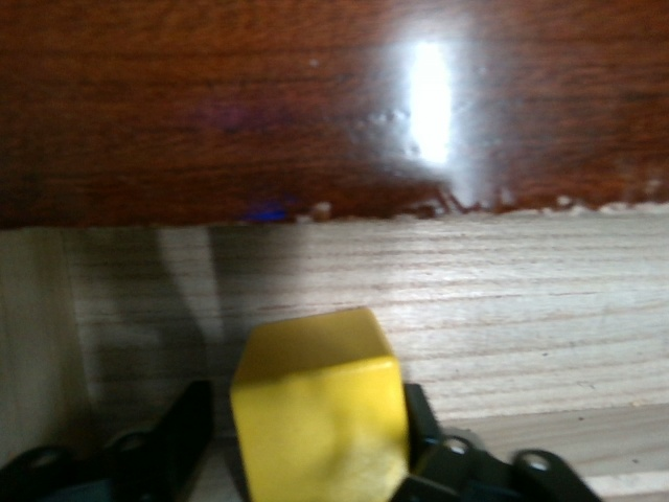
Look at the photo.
The lateral shift required before the jaws line up with the yellow block near (320, 413) is 0.6 centimeters to the right.
